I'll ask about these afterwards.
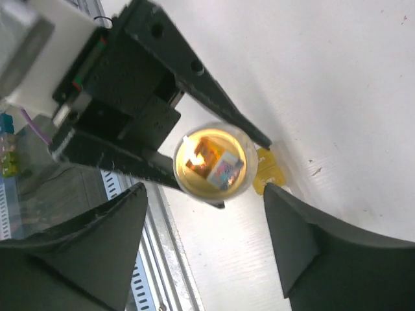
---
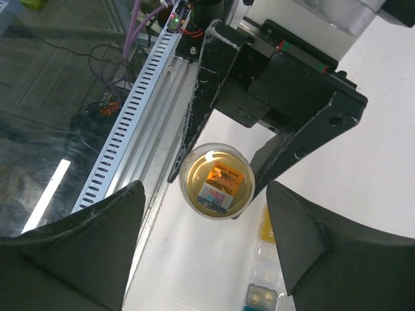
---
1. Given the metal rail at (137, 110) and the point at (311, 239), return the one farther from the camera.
the metal rail at (137, 110)
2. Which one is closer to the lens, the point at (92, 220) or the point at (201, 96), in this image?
the point at (92, 220)
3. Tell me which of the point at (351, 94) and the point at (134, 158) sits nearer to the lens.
the point at (351, 94)
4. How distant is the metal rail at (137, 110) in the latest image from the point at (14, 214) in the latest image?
25.0 centimetres
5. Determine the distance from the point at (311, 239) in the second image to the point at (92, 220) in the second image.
7.7 centimetres
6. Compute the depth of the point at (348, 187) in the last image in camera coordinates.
40.2 centimetres
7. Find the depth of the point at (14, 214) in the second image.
38.3 centimetres
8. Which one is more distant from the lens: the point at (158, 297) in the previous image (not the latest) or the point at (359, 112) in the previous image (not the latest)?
the point at (158, 297) in the previous image (not the latest)
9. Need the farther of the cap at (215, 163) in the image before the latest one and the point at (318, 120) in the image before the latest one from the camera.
the point at (318, 120) in the image before the latest one
